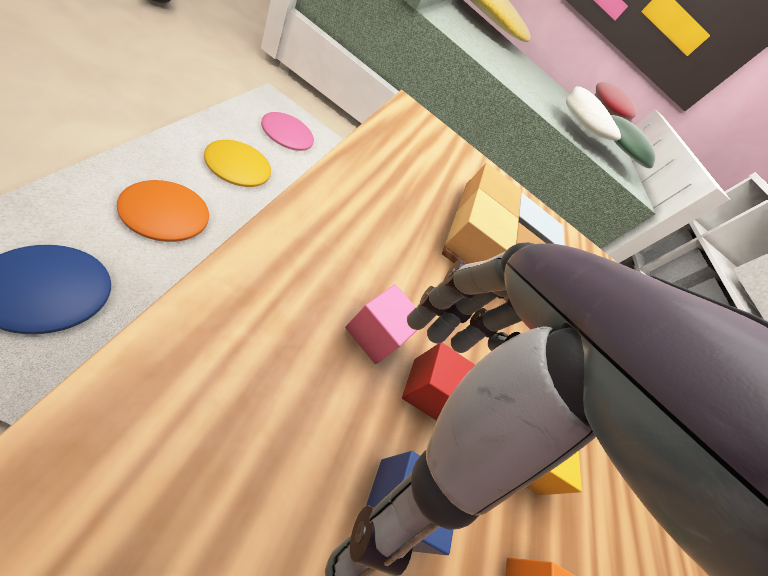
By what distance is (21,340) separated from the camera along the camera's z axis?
81.5 centimetres

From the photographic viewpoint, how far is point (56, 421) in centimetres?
22.6

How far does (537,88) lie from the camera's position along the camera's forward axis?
215.1cm

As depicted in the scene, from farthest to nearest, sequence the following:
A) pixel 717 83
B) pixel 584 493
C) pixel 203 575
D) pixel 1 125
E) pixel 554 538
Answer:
pixel 717 83
pixel 1 125
pixel 584 493
pixel 554 538
pixel 203 575

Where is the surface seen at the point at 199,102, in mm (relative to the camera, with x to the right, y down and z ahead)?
(-868, -873, 1564)

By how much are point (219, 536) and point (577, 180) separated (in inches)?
89.64

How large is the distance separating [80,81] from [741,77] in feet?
13.769

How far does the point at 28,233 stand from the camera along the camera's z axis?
3.078 ft

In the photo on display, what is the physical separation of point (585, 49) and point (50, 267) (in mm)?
3674

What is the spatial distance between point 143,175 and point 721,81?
3918 mm

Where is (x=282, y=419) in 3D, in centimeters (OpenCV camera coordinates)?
(-9.0, 11.7, 29.5)

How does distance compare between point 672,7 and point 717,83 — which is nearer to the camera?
point 672,7

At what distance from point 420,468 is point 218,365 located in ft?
0.813

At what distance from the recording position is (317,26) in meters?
1.870

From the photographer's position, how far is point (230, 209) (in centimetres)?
131.3

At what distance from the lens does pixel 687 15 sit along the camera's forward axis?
94.38 inches

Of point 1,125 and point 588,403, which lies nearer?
point 588,403

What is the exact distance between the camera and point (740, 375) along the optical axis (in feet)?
0.160

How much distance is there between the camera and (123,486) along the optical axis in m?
0.225

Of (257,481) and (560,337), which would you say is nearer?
(560,337)

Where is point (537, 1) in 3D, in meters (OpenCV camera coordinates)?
(1.217, -2.272, 2.636)

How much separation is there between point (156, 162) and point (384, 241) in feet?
4.029

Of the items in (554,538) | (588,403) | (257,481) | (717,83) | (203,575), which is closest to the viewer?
(588,403)
